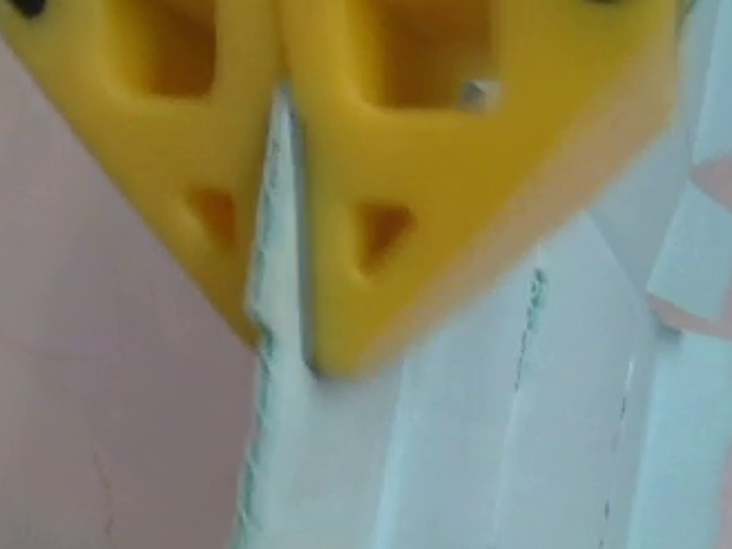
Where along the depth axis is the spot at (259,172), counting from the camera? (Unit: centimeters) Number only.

7.1

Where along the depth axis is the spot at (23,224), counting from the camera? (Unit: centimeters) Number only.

56.7

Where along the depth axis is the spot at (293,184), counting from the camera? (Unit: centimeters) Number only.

7.0

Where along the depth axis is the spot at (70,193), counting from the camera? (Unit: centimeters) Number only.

57.5

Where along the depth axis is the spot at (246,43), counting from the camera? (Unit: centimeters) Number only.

6.8

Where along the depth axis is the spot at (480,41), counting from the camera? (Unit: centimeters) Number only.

7.8

